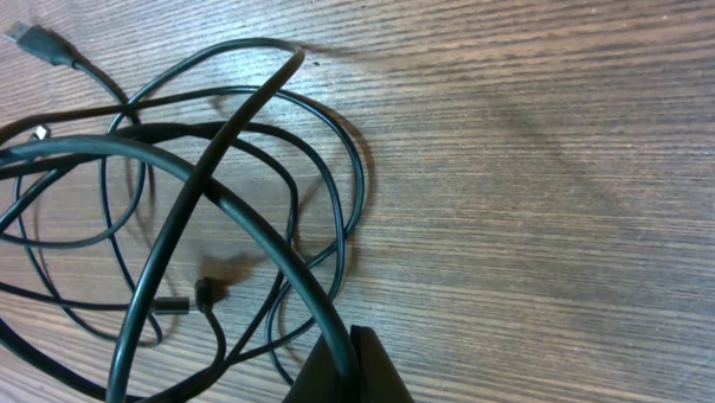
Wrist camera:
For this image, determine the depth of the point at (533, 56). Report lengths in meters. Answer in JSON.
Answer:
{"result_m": 0.133}
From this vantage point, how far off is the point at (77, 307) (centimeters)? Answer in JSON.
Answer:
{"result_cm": 26.8}
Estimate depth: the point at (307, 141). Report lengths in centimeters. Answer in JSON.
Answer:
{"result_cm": 17.3}
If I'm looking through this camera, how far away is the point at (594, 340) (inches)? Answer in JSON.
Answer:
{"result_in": 5.7}
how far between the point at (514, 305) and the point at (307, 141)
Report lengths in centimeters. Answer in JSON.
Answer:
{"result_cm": 11.1}
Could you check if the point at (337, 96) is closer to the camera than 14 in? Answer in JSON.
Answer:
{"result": true}
